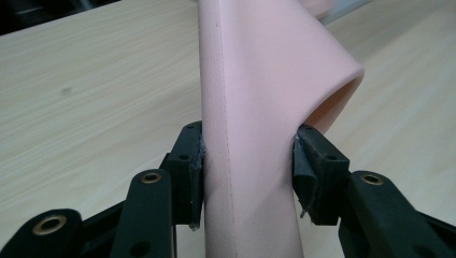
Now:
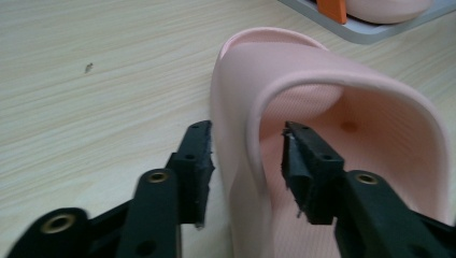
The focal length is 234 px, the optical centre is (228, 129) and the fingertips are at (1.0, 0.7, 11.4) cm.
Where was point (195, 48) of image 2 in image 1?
[148, 65]
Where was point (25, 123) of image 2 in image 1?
[19, 141]
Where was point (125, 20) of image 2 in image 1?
[89, 49]
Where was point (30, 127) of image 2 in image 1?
[24, 143]
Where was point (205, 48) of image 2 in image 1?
[156, 64]
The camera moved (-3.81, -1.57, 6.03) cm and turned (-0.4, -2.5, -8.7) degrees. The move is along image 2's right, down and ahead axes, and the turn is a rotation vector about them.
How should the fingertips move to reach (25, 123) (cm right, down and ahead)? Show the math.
Same point in image 1: (19, 141)
Lens distortion: small, but there's too little parallax to triangulate reliably
Estimated depth ≈ 17.5 cm
Right of the camera = (x − centre x) × depth ÷ focal length = (25 − 228) × 17.5 ÷ 234 = -15.2 cm
Down from the camera = (y − centre y) × depth ÷ focal length = (123 − 129) × 17.5 ÷ 234 = -0.4 cm
From the fingertips = (right, down, depth) − fingertips = (-15.2, -0.4, 17.5) − (1.0, 0.7, 11.4) = (-16.2, -1.1, 6.1) cm
Between the fingers? no
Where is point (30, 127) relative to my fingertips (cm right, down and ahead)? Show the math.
Same point in image 1: (24, 143)
Lens distortion: small
With the camera's turn undone = (24, 143) rotated by (0.4, 2.5, 8.7) degrees = (42, 112)
Shift in y = 112 − 127 = -15 px
Pixels from centre = 112 − 129 = -17 px
Depth = (focal length × move down − pixels from centre × move ahead) ÷ shift = (234 × (-1.57) − (-17) × 6.03) ÷ (-15) = (-367.38 − (-102.51)) ÷ (-15) = -264.87 ÷ (-15) = 17.7 cm
Right of the camera = (x − centre x) × depth ÷ focal length = (30 − 228) × 17.7 ÷ 234 = -15.0 cm
Down from the camera = (y − centre y) × depth ÷ focal length = (127 − 129) × 17.7 ÷ 234 = -0.2 cm
From the fingertips = (right, down, depth) − fingertips = (-15.0, -0.2, 17.7) − (1.0, 0.7, 11.4) = (-16.0, -0.9, 6.3) cm
Between the fingers? no
